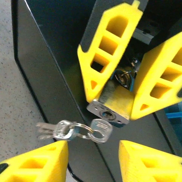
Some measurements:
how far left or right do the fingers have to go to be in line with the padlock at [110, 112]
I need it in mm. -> right: 12
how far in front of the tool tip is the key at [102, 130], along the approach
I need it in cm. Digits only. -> 1.4
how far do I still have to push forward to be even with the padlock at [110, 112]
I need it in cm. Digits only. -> 1.8
